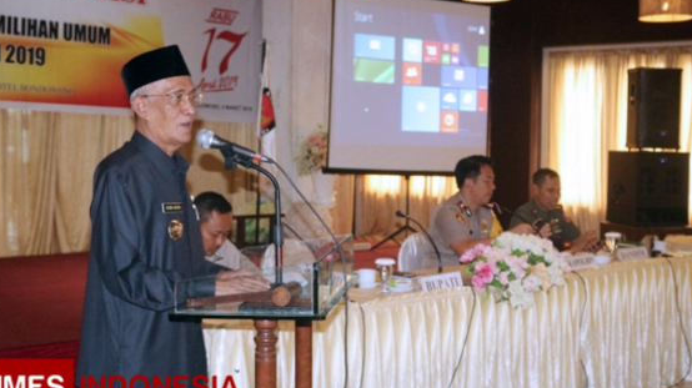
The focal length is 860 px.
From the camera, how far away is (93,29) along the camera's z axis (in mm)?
8219

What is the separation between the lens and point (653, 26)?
9.16 metres

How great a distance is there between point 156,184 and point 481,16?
6098 millimetres

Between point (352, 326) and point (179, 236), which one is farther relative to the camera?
point (352, 326)

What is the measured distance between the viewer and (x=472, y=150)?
7940 millimetres

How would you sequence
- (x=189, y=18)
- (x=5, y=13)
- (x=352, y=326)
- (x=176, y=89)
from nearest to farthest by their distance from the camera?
(x=176, y=89) < (x=352, y=326) < (x=5, y=13) < (x=189, y=18)

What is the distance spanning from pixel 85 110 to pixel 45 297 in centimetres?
273

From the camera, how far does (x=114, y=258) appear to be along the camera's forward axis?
216cm

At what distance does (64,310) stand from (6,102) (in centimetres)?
284

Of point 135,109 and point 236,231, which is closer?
point 135,109

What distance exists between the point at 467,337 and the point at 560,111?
23.7 ft

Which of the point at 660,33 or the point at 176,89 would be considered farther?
the point at 660,33

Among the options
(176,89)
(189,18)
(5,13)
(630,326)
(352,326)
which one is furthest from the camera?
(189,18)

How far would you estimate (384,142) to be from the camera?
24.9 ft

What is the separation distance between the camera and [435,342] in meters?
3.57

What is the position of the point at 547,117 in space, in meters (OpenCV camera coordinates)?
(2.45, -0.92, 10.43)

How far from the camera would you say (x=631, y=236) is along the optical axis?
7927 mm

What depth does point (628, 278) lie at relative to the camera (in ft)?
14.8

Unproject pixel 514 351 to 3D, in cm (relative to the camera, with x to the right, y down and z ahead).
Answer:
(75, 71, 386)

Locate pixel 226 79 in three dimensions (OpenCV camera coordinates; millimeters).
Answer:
(-1292, -1245, 9403)

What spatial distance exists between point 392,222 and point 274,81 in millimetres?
3830

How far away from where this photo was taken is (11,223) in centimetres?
807

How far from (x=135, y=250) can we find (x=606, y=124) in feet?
28.4
